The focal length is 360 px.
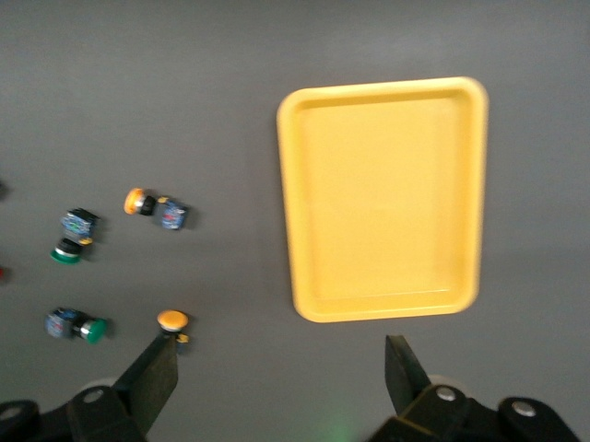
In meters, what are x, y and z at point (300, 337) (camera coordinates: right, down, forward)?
(0.004, 0.188, 0.582)

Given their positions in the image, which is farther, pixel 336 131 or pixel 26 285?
pixel 26 285

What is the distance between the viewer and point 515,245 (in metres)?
0.531

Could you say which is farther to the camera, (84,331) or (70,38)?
(84,331)

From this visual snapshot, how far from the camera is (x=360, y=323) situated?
0.573m

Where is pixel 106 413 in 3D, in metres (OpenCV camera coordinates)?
(-0.052, 0.052, 0.095)

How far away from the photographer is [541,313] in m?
0.561

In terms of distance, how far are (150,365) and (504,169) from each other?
526 mm

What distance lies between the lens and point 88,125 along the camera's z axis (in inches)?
19.65

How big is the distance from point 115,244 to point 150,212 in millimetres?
97

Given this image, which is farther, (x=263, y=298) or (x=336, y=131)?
(x=263, y=298)

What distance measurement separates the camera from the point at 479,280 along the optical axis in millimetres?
548

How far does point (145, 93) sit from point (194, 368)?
0.443 meters

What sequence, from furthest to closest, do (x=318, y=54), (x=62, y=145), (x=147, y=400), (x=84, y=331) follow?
(x=84, y=331), (x=62, y=145), (x=318, y=54), (x=147, y=400)

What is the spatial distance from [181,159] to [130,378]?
0.432 metres

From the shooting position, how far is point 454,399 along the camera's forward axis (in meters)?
0.100

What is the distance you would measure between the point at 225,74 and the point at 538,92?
0.421 m

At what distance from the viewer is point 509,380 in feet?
1.955

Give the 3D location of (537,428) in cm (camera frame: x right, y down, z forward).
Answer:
(6.0, 5.1, 8.8)

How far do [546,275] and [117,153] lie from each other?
66.7 centimetres

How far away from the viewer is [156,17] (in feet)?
1.510

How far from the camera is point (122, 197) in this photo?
1.727ft

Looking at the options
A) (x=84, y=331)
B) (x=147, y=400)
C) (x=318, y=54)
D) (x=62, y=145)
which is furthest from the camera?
(x=84, y=331)
